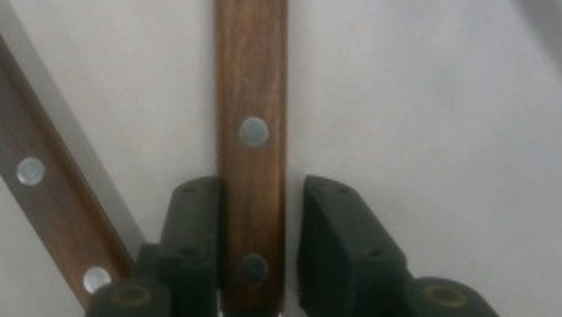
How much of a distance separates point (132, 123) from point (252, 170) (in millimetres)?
38

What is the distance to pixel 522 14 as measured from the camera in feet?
0.388

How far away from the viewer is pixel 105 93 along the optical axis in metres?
0.109

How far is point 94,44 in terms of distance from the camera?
0.360 ft

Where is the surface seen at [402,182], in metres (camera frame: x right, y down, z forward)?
(0.027, 0.005, 0.114)

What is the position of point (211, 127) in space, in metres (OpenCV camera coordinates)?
(-0.016, -0.007, 0.111)

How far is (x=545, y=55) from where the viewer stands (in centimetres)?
11.8

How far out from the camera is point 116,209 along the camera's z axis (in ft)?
0.354

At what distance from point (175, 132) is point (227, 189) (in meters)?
0.029

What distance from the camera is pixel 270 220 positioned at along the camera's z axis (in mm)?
88

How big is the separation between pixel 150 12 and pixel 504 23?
79 mm

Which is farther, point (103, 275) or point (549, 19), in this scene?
point (549, 19)

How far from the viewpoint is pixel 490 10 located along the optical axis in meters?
0.118

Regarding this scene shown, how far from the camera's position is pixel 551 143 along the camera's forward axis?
0.118m

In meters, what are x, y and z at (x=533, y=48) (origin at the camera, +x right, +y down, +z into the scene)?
(0.055, -0.024, 0.118)

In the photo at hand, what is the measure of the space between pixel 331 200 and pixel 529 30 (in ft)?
0.218

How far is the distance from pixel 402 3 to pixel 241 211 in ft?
0.205

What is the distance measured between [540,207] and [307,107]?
2.21 inches

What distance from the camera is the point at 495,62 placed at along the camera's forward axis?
117 millimetres
